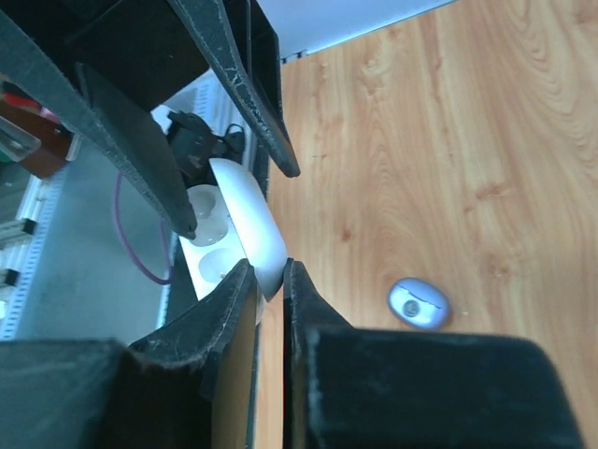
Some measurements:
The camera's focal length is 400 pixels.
From the lens, the spot at pixel (x=512, y=262) is about 415 millimeters away.
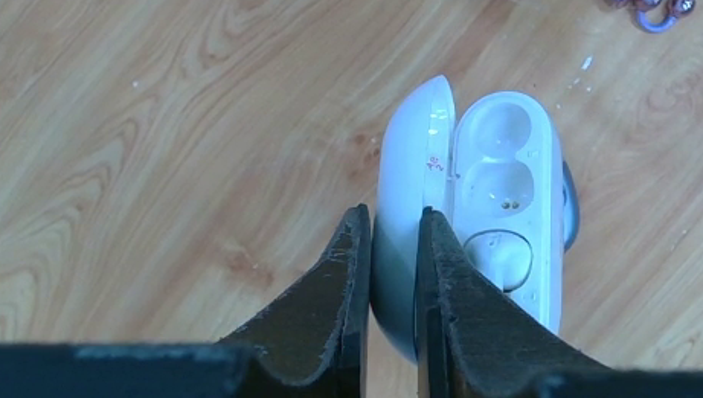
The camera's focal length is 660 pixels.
From the lens, the spot at pixel (x=487, y=234) is about 146 millimeters away.
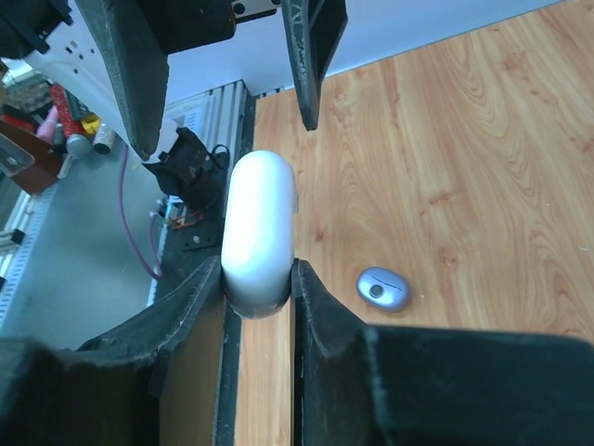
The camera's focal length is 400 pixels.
From the lens, the spot at pixel (x=189, y=294) is about 103 millimeters away.
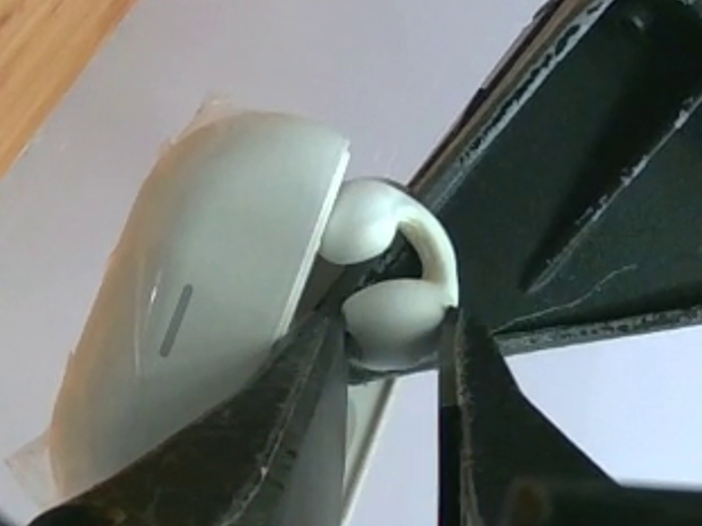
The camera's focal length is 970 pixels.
From the lens, the spot at pixel (x=588, y=114) is about 153 millimeters away.
